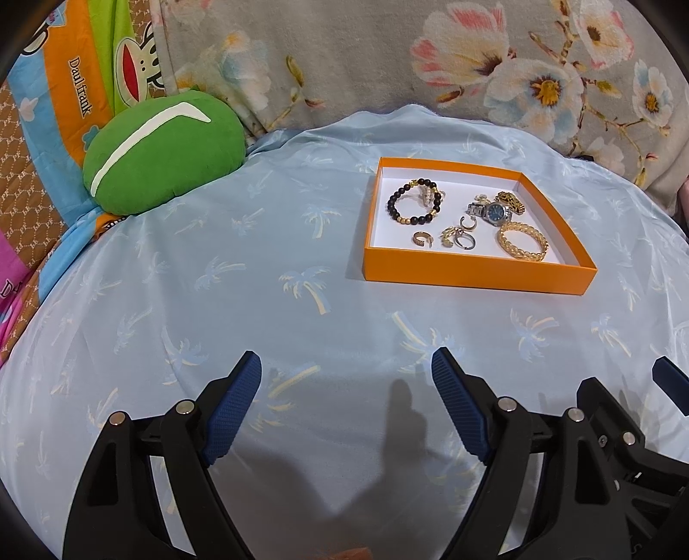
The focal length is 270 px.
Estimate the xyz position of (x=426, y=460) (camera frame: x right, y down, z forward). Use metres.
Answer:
(0.041, 0.090, 0.106)

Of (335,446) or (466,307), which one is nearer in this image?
(335,446)

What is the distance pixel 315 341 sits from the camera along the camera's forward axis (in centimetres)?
16.6

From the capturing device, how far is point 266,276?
0.215 meters

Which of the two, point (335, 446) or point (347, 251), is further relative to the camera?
point (347, 251)

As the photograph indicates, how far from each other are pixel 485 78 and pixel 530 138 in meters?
0.134

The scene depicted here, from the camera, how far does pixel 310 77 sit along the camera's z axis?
38.9 centimetres

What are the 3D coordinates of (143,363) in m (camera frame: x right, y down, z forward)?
(-0.153, 0.064, 0.152)

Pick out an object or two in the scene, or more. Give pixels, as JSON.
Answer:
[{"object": "cartoon-printed sheet", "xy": [64, 95]}]

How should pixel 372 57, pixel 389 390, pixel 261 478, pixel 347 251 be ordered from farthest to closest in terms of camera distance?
pixel 372 57, pixel 347 251, pixel 389 390, pixel 261 478

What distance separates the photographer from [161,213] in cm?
34.5

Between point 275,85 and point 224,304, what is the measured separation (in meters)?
0.461

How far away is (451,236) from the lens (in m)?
0.240

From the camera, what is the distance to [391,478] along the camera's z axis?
101 millimetres

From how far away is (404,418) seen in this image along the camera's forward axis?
0.124 metres

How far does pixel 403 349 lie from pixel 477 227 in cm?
16.8

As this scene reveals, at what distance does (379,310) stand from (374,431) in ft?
0.277

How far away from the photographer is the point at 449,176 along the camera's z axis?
32.1cm
